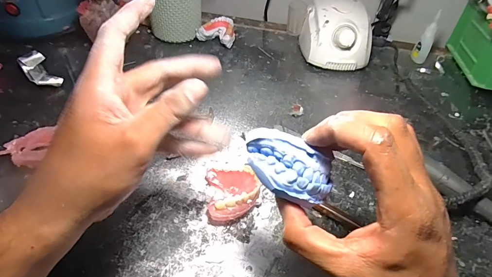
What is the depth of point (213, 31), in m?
0.53
